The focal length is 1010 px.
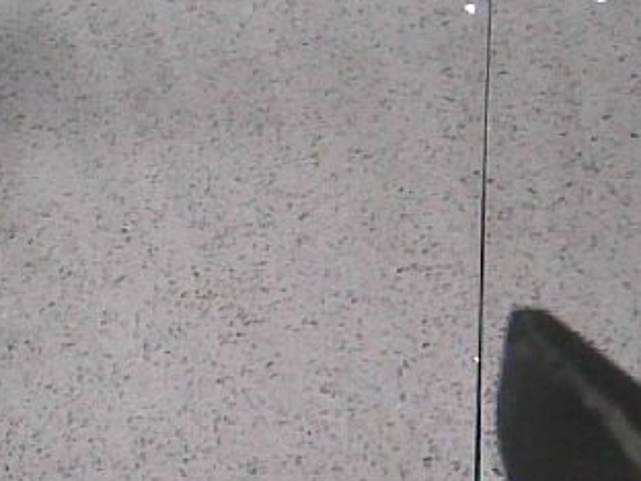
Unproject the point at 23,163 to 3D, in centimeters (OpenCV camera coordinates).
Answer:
(-14.3, -3.7, 47.9)

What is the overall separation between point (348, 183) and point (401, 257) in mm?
44

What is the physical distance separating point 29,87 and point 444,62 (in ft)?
0.69

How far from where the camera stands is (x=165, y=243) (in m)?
0.44

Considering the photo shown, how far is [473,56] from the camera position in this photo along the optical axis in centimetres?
46.7

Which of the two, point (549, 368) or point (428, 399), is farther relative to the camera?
point (428, 399)

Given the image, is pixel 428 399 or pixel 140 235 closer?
pixel 428 399

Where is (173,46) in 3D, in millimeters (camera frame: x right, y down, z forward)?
(-74, -98, 505)

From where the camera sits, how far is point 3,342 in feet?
1.40

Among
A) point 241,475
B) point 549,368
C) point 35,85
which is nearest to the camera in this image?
point 549,368

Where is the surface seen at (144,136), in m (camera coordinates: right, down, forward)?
(-0.083, -0.049, 0.475)

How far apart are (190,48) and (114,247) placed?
0.12 m

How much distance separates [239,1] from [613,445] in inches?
17.78

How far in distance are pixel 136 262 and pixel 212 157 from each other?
0.06 metres

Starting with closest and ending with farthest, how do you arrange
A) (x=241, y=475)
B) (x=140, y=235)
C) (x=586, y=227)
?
(x=241, y=475), (x=586, y=227), (x=140, y=235)

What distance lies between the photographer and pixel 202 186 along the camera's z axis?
453 millimetres

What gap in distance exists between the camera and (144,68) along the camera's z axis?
0.50 m

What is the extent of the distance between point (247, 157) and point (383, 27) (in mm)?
95

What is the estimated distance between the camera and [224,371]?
40.3 cm

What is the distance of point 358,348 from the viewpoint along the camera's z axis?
1.309 ft

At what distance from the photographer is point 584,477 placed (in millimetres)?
96

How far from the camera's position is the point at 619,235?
40.8 cm

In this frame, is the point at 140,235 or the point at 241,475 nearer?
the point at 241,475
